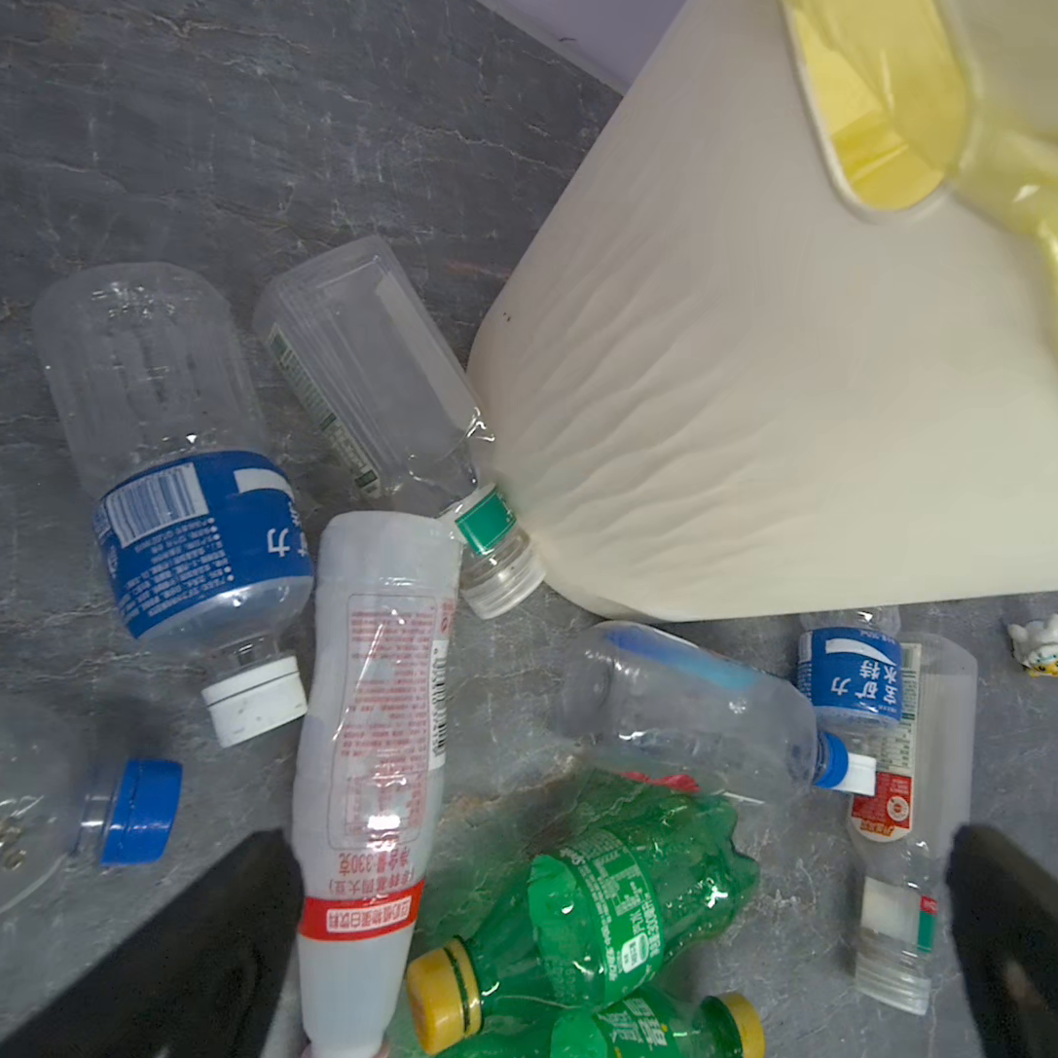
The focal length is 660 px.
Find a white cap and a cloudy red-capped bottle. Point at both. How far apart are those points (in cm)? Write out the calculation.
White cap: at (256, 702), depth ≈ 23.1 cm
Cloudy red-capped bottle: at (370, 760), depth ≈ 23.9 cm
Gap in the image plane ≈ 4.3 cm
Depth gap = 23.9 − 23.1 = 0.8 cm
Total distance = √(gap in the image plane² + depth gap²) = √(4.3² + 0.8²) = 4.4 cm
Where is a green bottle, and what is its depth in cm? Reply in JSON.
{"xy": [603, 893], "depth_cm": 27.2}
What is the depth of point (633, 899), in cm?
27.6
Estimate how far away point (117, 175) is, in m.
0.290
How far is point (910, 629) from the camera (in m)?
0.532
